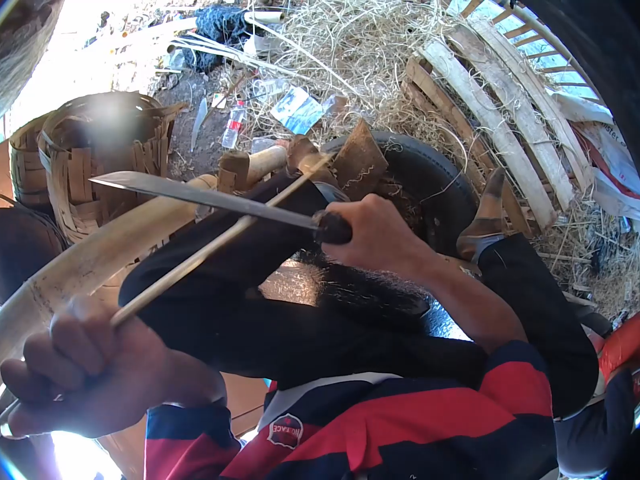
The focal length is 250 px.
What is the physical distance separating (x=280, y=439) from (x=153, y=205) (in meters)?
0.43

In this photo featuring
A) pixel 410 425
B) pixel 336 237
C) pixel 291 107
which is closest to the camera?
pixel 410 425

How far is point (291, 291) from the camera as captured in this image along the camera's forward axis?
0.55m

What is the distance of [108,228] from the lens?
0.29m

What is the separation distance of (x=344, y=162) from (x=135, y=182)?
434mm

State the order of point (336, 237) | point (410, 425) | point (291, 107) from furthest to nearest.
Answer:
point (291, 107), point (336, 237), point (410, 425)

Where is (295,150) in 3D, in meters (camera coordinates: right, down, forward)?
(-0.056, -0.212, 0.551)

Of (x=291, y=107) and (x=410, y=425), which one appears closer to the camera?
(x=410, y=425)

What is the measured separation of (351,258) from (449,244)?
0.42 meters

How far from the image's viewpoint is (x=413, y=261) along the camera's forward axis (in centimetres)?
26.3

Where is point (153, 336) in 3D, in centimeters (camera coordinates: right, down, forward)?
(-11.1, 6.6, 12.7)

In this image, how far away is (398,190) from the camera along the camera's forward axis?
597mm

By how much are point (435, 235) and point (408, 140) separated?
0.869ft

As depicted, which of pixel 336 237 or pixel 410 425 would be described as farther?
pixel 336 237

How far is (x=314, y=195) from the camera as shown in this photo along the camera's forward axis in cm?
44.2

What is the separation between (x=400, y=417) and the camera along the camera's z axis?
0.18 m

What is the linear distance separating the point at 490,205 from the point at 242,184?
545 millimetres

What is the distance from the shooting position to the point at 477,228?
481 millimetres

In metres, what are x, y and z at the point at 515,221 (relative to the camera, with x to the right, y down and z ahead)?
(0.586, -0.052, 0.562)

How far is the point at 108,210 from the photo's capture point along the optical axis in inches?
12.85

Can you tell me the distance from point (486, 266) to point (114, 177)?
0.66 meters

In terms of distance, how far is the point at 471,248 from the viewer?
48.9 cm
